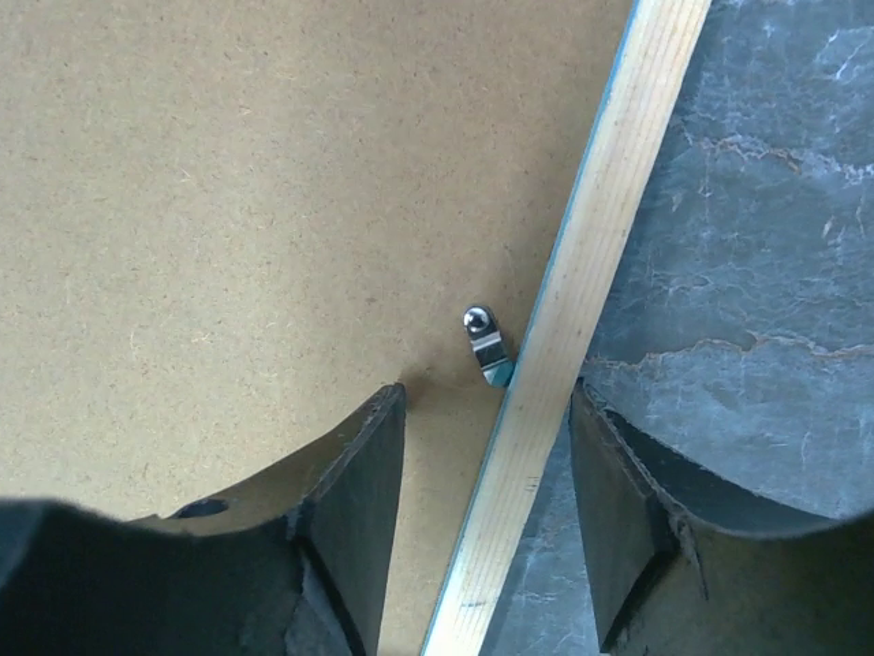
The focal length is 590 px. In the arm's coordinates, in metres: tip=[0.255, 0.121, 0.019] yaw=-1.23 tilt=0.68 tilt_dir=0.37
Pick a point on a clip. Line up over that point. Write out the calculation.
Clip: pixel (485, 340)
Spot straight below the gripper: (487, 386)
Offset right in the image ≈ 0.000 m
Offset up in the image ≈ 0.013 m
Image right, in the arm's axes = (cos(yaw), sin(yaw)) = (cos(-1.23), sin(-1.23)) = (0.334, -0.942)
Image up, in the arm's axes = (-sin(yaw), cos(yaw)) = (0.942, 0.334)
Move = offset right * image right + offset up * image up = 0.000 * (0.334, -0.942) + 0.013 * (0.942, 0.334) = (0.012, 0.004) m
Goal = tip + move = (0.255, 0.121) + (0.012, 0.004) = (0.267, 0.125) m
Distance to move = sqrt(0.012^2 + 0.004^2) = 0.013 m
Lined up before the move (within 0.02 m)? 0.013 < 0.02, so yes
